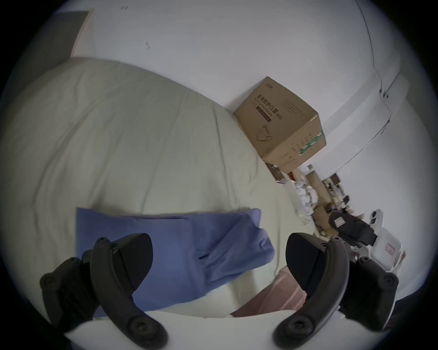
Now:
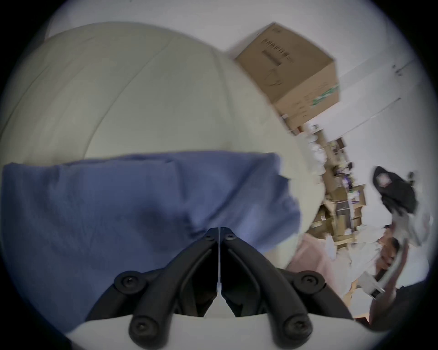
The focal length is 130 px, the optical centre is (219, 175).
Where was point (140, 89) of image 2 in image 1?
[166, 171]
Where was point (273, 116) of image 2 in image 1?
[260, 172]
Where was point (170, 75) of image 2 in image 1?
[183, 155]
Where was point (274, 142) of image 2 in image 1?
[258, 197]
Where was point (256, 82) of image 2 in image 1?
[250, 137]
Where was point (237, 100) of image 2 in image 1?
[230, 167]
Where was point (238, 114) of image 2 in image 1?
[229, 181]
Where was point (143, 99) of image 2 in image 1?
[169, 180]
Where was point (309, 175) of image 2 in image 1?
[295, 218]
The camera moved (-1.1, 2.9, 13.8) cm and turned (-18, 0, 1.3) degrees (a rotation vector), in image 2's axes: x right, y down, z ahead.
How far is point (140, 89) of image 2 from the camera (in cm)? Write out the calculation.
Same point in image 1: (166, 171)
Lens distortion: too large to triangulate
Estimated depth ≈ 13.9 cm
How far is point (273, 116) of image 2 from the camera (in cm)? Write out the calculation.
Same point in image 1: (260, 172)
Lens distortion: too large to triangulate
Estimated depth ≈ 53.1 cm
